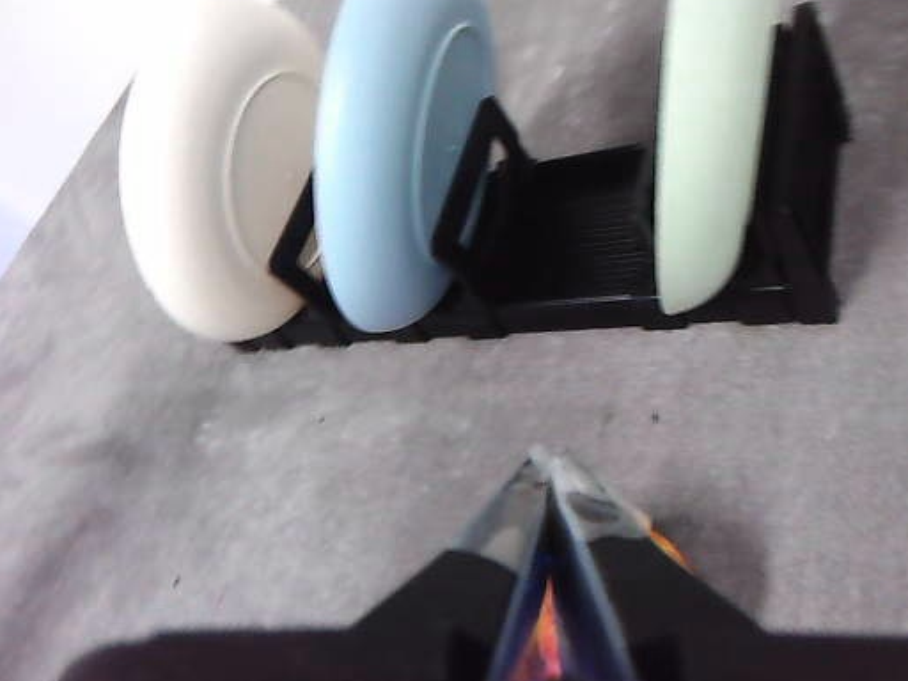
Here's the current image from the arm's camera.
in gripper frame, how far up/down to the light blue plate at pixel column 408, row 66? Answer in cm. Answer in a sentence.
The up/down move of the end effector in its own frame that lines it up with the light blue plate at pixel column 408, row 66 is 5.1 centimetres up.
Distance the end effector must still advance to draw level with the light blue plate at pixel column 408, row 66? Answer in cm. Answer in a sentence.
The approach depth from the fingertips to the light blue plate at pixel column 408, row 66 is about 23.0 centimetres.
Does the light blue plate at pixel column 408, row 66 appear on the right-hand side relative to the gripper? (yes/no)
No.
